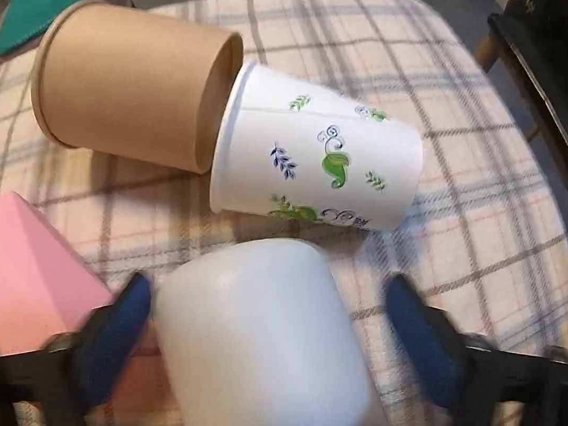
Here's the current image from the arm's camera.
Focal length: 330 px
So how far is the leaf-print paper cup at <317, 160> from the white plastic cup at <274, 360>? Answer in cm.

about 7.2 cm

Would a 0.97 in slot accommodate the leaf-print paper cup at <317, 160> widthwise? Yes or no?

no

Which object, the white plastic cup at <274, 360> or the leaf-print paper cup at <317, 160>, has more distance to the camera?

the leaf-print paper cup

